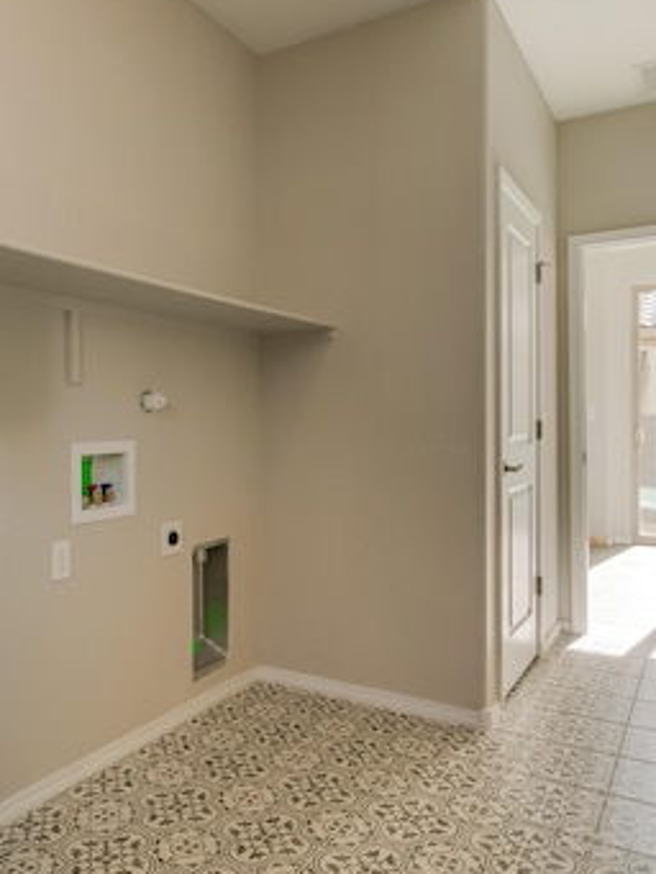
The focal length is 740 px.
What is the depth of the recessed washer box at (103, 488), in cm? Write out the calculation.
Edge pixels: (103, 441), (103, 520)
Real size ≈ 26.5 cm
Apparent size = 520 - 441 = 79 px
Depth = focal length × real size / apparent size = 740 × 26.5 / 79 = 248.2 cm
